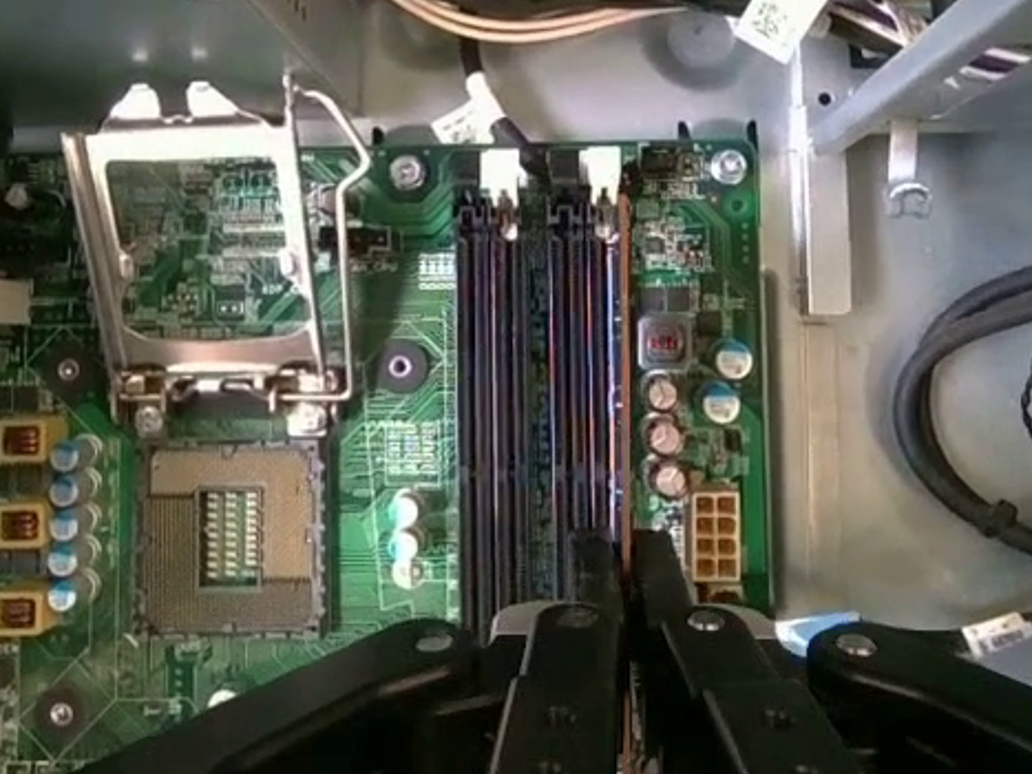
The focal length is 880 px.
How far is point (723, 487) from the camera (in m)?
0.184
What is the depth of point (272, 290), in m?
0.194
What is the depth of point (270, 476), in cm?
19.0
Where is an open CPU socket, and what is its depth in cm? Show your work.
Pixel: (230, 531)
Opposite edges: (229, 445), (229, 633)
Size in pixels = 633 - 445 = 188 px
Physical size: about 4.1 cm
Depth = focal length * physical size / size in pixels = 880 * 4.1 / 188 = 19.2 cm
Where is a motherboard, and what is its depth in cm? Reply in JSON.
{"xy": [120, 631], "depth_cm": 19.0}
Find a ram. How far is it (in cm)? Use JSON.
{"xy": [622, 388], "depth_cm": 18.3}
